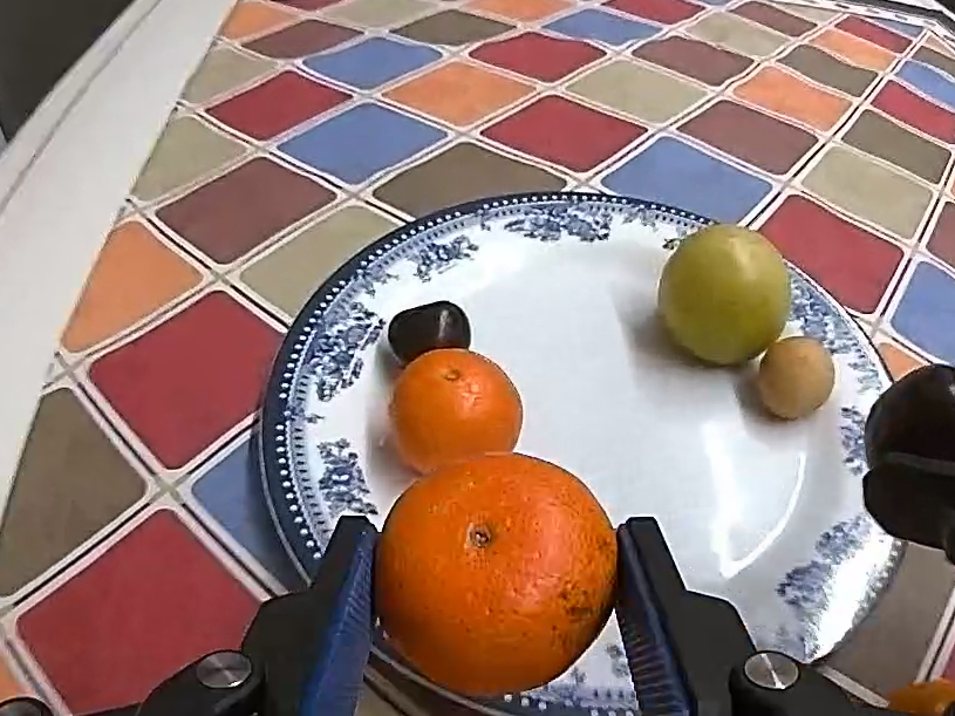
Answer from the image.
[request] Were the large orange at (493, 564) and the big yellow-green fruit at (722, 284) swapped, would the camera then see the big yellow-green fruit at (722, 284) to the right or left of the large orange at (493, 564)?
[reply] Left
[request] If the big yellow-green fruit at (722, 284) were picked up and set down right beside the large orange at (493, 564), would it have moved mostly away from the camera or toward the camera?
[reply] Toward the camera
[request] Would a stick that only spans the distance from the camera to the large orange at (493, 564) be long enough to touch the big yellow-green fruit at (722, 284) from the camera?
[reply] No
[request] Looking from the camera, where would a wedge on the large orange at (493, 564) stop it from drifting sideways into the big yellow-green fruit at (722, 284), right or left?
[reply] Right
